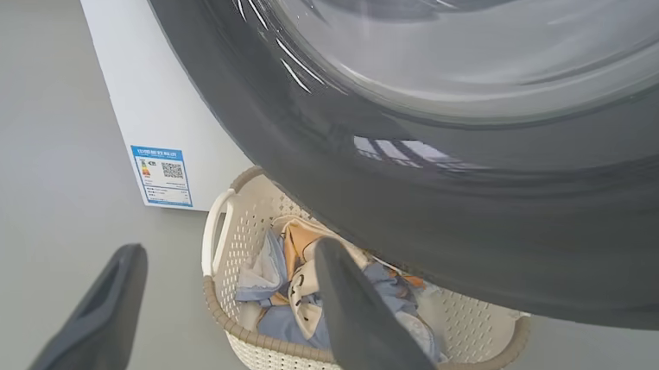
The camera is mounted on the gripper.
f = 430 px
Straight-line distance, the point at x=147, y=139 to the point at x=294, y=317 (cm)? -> 25.3
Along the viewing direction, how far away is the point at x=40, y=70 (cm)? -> 74.2
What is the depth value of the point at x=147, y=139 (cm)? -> 45.7
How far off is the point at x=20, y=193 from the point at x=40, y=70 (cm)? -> 33.5
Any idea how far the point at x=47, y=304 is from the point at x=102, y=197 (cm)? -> 16.8
